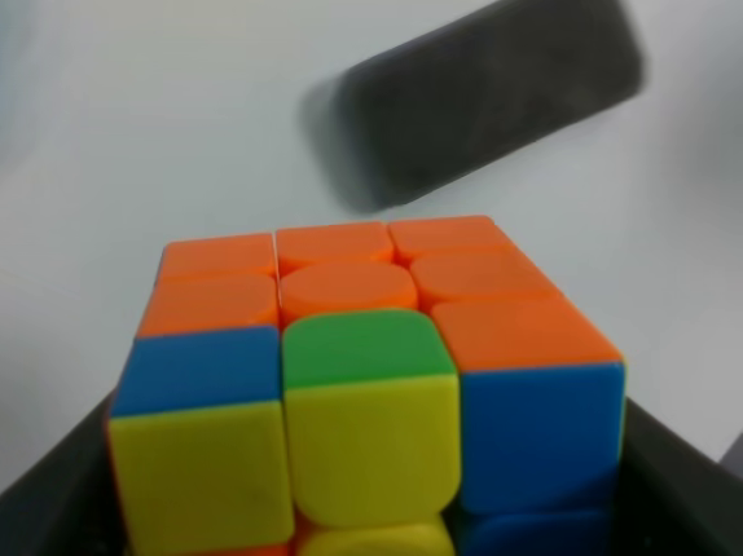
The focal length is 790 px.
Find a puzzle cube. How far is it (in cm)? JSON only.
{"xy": [543, 378], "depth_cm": 8.2}
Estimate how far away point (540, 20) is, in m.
0.306
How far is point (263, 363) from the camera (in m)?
0.085
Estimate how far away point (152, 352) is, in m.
0.090
